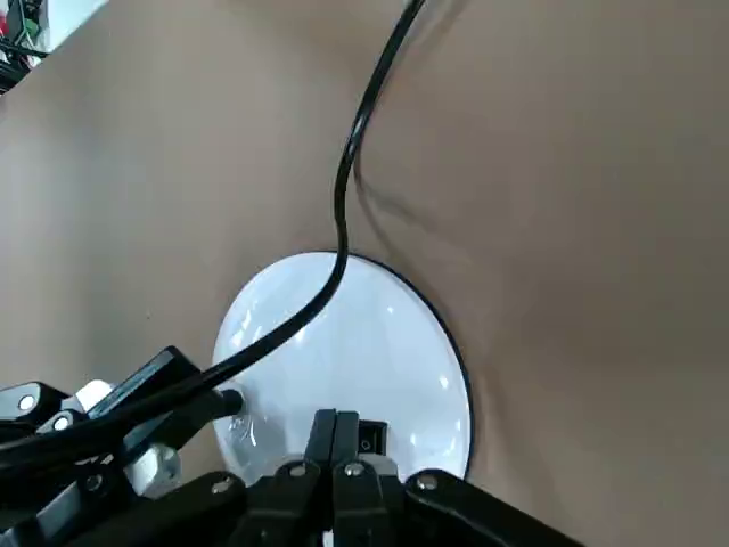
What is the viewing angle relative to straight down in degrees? 31 degrees.
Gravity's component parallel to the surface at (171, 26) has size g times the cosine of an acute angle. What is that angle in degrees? 90 degrees.
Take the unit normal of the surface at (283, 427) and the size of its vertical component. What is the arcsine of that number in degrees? 88 degrees.
